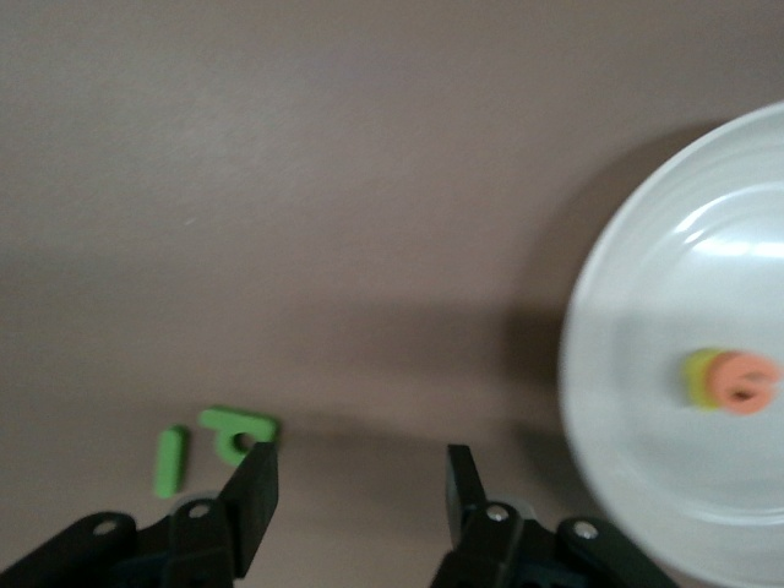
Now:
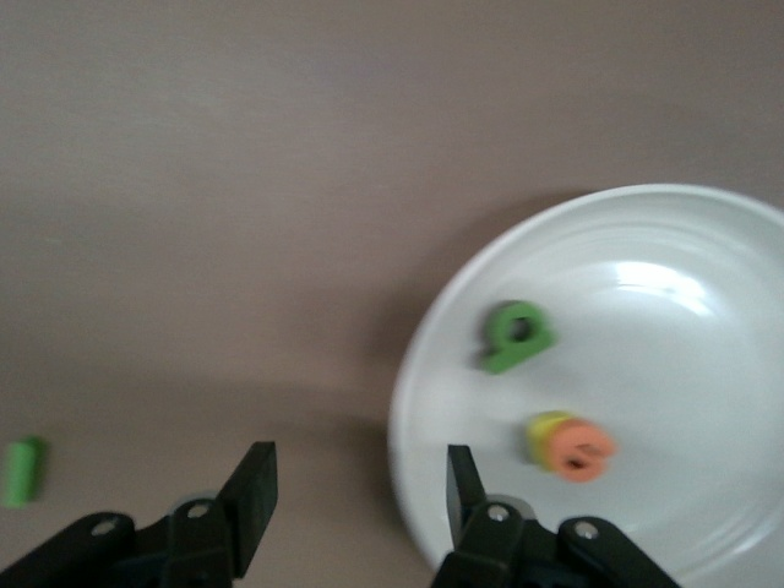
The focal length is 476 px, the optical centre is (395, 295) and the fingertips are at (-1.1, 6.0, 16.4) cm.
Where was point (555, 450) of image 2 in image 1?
[716, 385]
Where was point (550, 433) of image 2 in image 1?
[707, 370]
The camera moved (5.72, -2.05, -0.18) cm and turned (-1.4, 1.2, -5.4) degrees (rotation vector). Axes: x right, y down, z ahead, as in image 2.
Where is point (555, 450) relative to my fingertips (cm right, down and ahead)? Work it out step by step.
Same point in image 1: (716, 385)
Lens distortion: small
Without the rotation = (716, 385) rotated by (1.4, -1.2, 5.4) degrees = (691, 401)
Parallax in x = 691 - 555 = 136 px
Pixels from centre = 691 - 395 = 296 px
Depth = (focal length * move right - pixels from centre * move ahead) / parallax = (476 * 5.72 - 296 * (-0.18)) / 136 = (2722.72 - (-53.28)) / 136 = 2776 / 136 = 20.4 cm
Right of the camera = (x - centre x) * depth / focal length = (555 - 395) * 20.4 / 476 = 6.9 cm
Down from the camera = (y - centre y) * depth / focal length = (450 - 295) * 20.4 / 476 = 6.6 cm
From the fingertips = (right, down, depth) - fingertips = (6.9, 6.6, 20.4) - (-1.1, 6.0, 16.4) = (8.0, 0.6, 4.0) cm
Between the fingers? no
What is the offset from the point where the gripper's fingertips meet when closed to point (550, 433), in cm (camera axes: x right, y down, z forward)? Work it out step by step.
Same point in image 1: (707, 370)
Lens distortion: small
Without the rotation = (707, 370) rotated by (1.4, -1.2, 5.4) degrees = (684, 385)
Parallax in x = 684 - 550 = 134 px
Pixels from centre = 684 - 395 = 289 px
Depth = (focal length * move right - pixels from centre * move ahead) / parallax = (476 * 5.72 - 289 * (-0.18)) / 134 = (2722.72 - (-52.02)) / 134 = 2774.74 / 134 = 20.7 cm
Right of the camera = (x - centre x) * depth / focal length = (550 - 395) * 20.7 / 476 = 6.7 cm
Down from the camera = (y - centre y) * depth / focal length = (433 - 295) * 20.7 / 476 = 6.0 cm
From the fingertips = (right, down, depth) - fingertips = (6.7, 6.0, 20.7) - (-1.1, 6.0, 16.4) = (7.8, 0.0, 4.3) cm
Between the fingers? no
